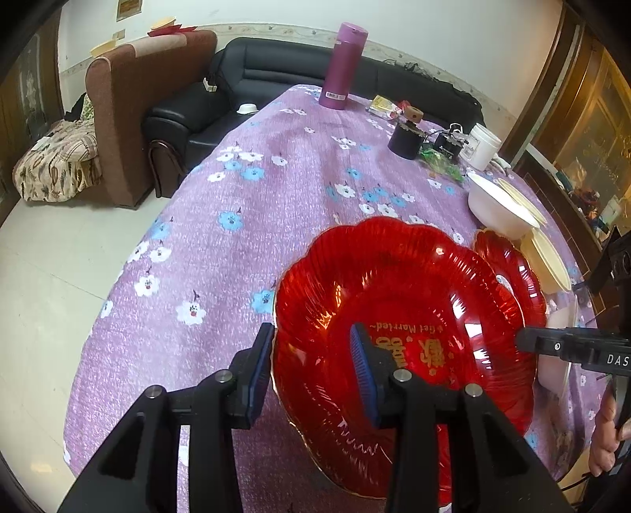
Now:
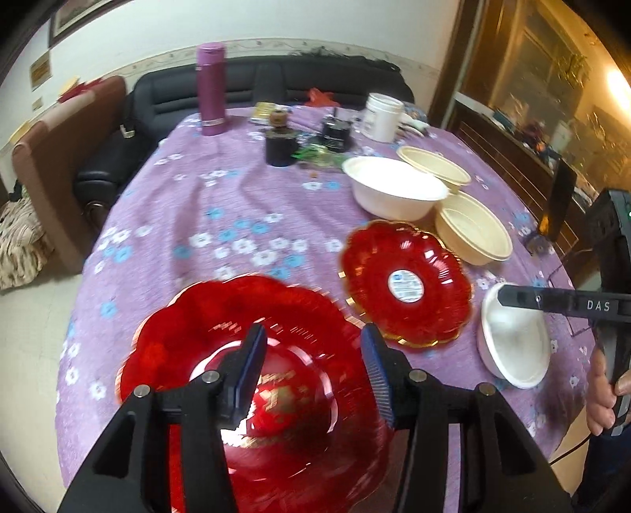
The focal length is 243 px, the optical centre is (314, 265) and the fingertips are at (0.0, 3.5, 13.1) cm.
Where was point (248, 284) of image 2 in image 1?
[427, 235]
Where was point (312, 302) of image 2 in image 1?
[474, 270]
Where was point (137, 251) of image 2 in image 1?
[273, 177]
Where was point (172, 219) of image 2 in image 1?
[317, 161]
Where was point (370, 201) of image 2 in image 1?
[486, 212]
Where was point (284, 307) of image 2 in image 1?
[449, 267]
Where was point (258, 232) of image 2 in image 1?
[397, 204]
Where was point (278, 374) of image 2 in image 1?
[432, 328]
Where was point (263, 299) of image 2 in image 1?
[436, 253]
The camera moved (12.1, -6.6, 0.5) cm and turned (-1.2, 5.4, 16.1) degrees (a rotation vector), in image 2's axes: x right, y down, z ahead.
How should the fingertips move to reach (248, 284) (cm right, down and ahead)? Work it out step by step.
Match in image 1: (427, 235)
Lens distortion: too large to triangulate
Depth ≈ 18.7 cm
Right of the camera = (x - centre x) · depth / focal length = (248 - 314) · 18.7 / 243 = -5.1 cm
Down from the camera = (y - centre y) · depth / focal length = (284 - 265) · 18.7 / 243 = 1.5 cm
Offset = (right, down, depth) - fingertips = (-5.1, 1.5, 18.7) - (0.0, 3.5, 13.1) = (-5.1, -2.0, 5.6) cm
Between the fingers? no
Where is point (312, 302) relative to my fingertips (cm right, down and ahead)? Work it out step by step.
Match in image 1: (474, 270)
Lens distortion: too large to triangulate
Depth ≈ 18.5 cm
Right of the camera = (x - centre x) · depth / focal length = (312 - 314) · 18.5 / 243 = -0.2 cm
Down from the camera = (y - centre y) · depth / focal length = (302 - 265) · 18.5 / 243 = 2.8 cm
Offset = (right, down, depth) - fingertips = (-0.2, 2.8, 18.5) - (0.0, 3.5, 13.1) = (-0.2, -0.7, 5.4) cm
Between the fingers? no
